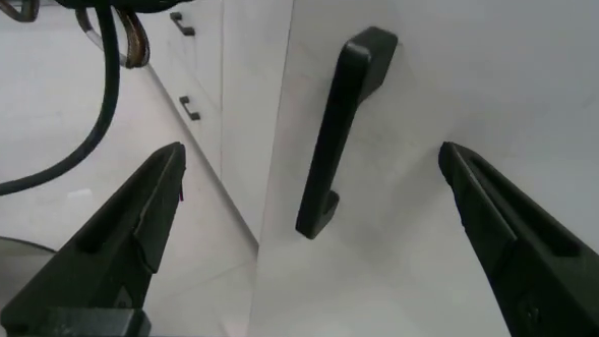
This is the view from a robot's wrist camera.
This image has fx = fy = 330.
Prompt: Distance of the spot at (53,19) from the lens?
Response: Around 154.4 cm.

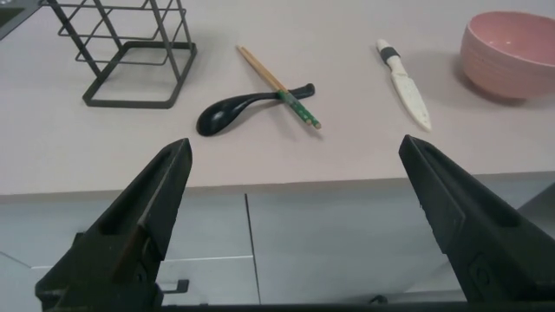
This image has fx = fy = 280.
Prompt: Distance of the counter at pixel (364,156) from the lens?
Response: Around 29.4 cm.

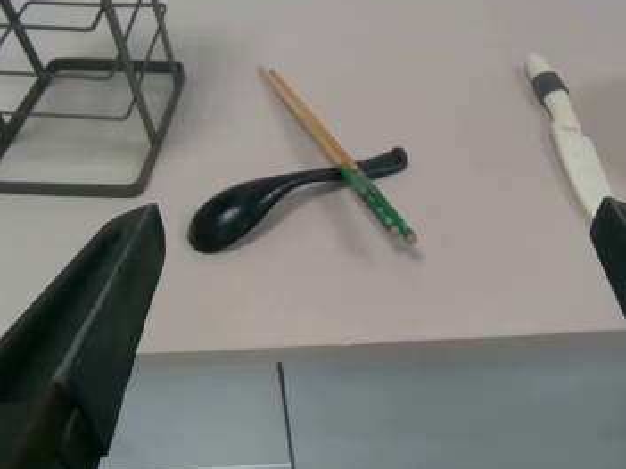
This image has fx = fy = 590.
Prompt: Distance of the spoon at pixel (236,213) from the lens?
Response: Around 34.5 cm.

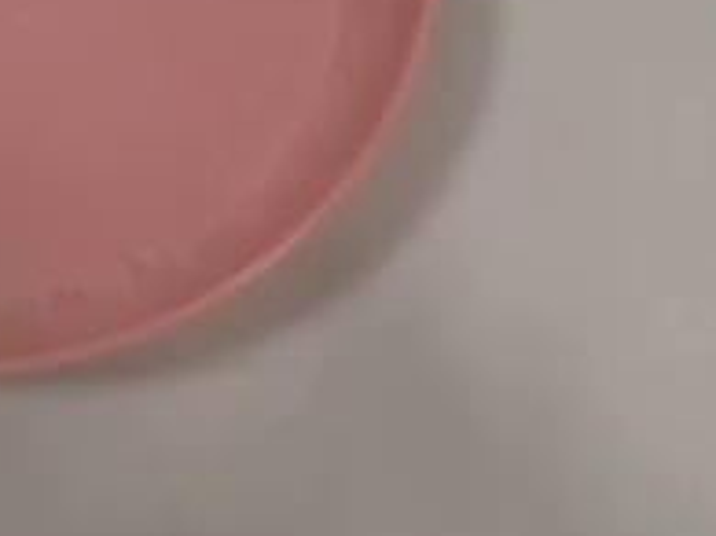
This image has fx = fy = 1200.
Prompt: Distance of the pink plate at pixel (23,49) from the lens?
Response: Around 26.2 cm.

